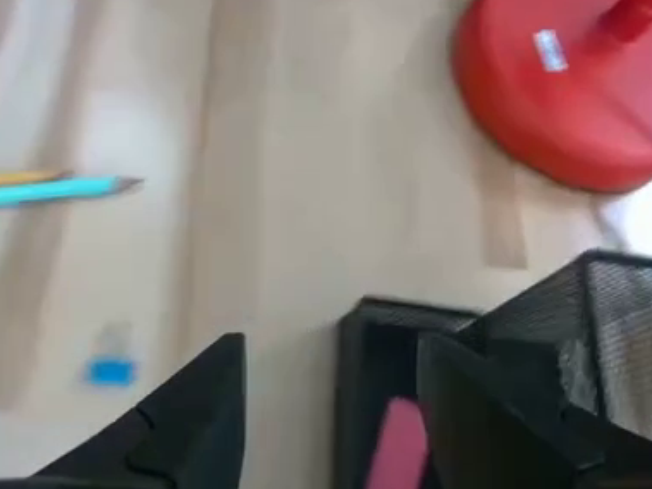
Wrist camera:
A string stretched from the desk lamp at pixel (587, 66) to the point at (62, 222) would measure 27.8 cm.
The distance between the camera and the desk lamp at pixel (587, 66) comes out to 31.0 cm.
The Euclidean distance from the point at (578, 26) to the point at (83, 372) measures 31.0 cm.
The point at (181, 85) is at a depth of 27.9 cm.
